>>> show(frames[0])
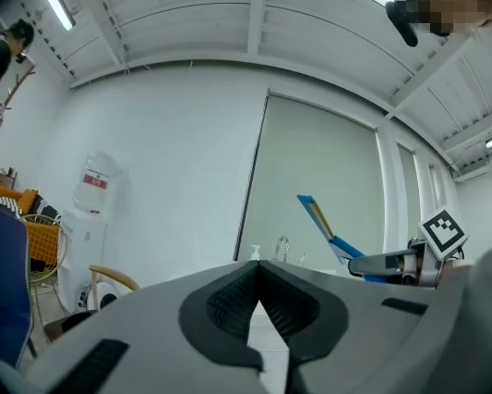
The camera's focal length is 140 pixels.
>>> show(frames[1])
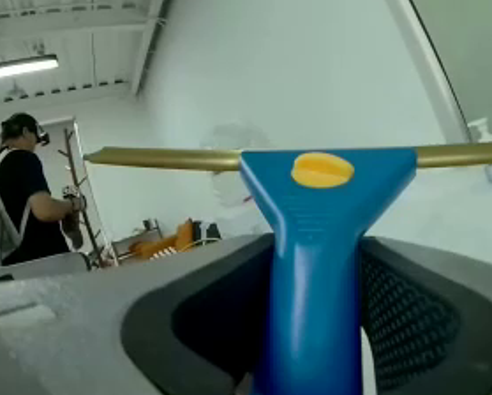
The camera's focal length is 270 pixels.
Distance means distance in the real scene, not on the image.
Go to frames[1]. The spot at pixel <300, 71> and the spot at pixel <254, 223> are 86.4 cm apart.
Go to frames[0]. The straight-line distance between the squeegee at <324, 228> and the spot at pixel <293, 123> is 139.1 cm.
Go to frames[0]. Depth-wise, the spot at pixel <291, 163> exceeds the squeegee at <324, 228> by 99.6 cm.
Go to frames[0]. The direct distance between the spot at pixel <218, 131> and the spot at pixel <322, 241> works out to 124.1 cm.
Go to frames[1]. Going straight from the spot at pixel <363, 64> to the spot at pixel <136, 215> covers 401.3 cm.
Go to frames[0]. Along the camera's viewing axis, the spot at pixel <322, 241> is 104.3 cm out.
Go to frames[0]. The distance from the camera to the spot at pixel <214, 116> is 107.5 cm.
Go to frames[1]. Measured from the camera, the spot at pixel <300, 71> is 101.7 cm away.
